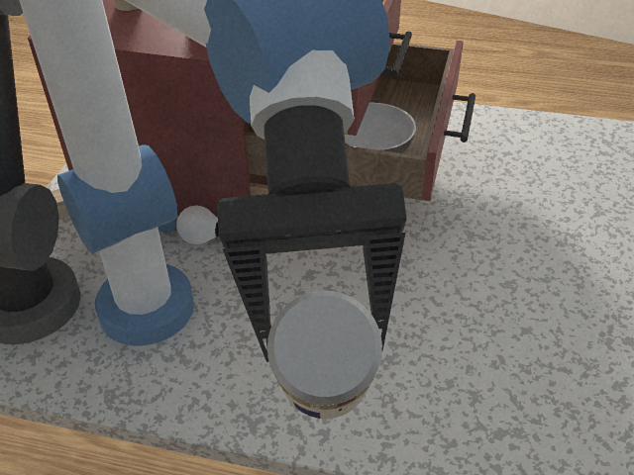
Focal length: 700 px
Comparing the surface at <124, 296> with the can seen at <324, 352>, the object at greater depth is the surface at <124, 296>.
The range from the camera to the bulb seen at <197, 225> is 40.2 inches.
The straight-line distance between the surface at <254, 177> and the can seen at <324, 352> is 31.4 inches.
